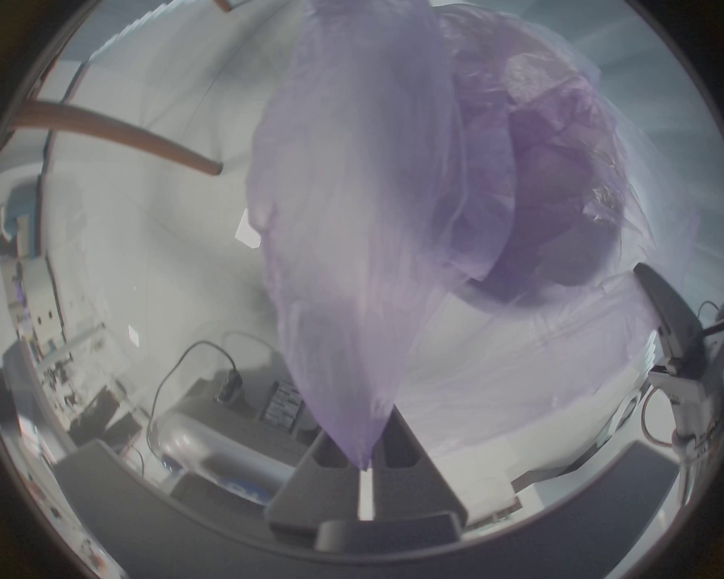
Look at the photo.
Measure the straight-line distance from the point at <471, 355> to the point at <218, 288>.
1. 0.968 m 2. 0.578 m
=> 2
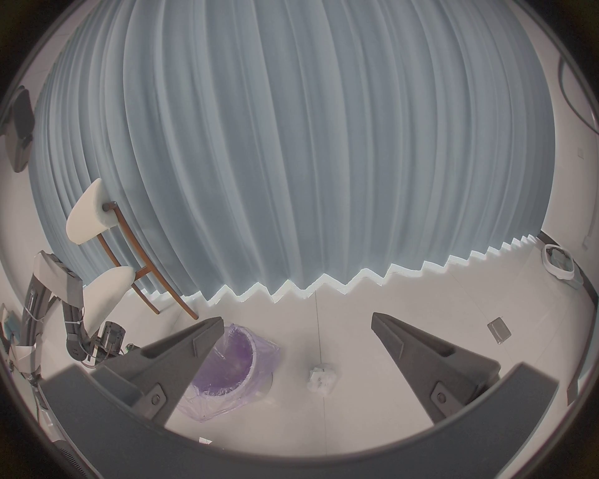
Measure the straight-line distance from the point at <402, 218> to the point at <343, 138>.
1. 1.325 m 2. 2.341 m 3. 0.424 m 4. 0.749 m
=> 3
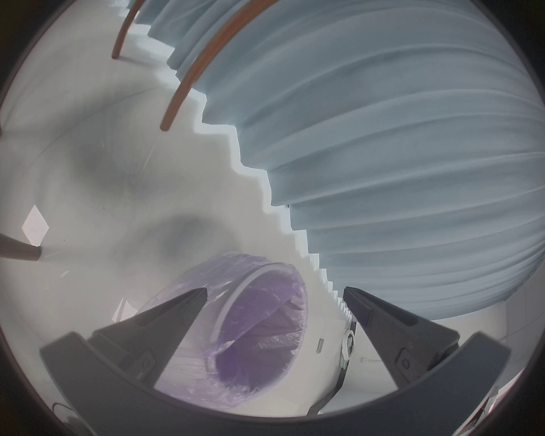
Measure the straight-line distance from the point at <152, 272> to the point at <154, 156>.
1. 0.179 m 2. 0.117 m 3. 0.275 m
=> 3
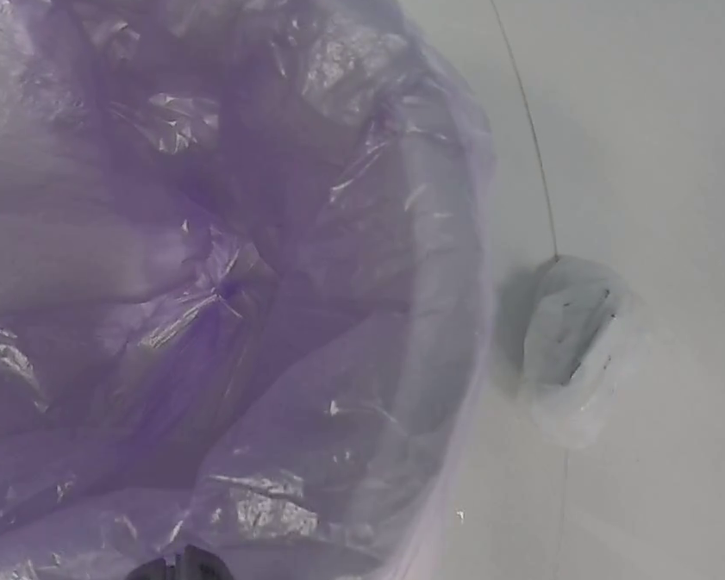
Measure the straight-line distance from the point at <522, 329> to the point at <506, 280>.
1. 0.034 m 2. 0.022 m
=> 1
